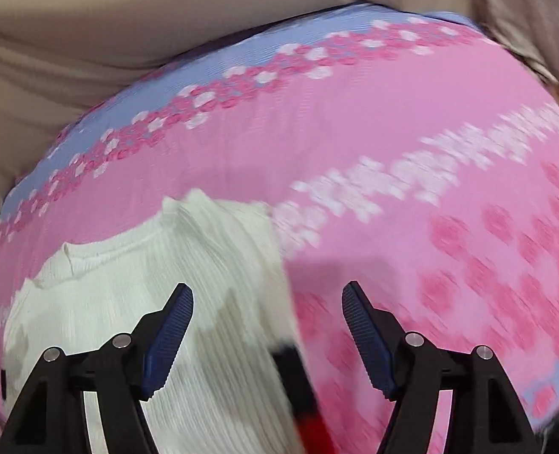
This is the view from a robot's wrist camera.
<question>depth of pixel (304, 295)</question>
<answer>0.191 meters</answer>
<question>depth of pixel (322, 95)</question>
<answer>0.297 meters</answer>
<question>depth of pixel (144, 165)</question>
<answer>0.316 meters</answer>
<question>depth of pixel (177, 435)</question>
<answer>0.147 meters</answer>
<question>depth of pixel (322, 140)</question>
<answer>0.257 meters</answer>
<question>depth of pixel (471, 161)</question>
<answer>0.207 meters</answer>
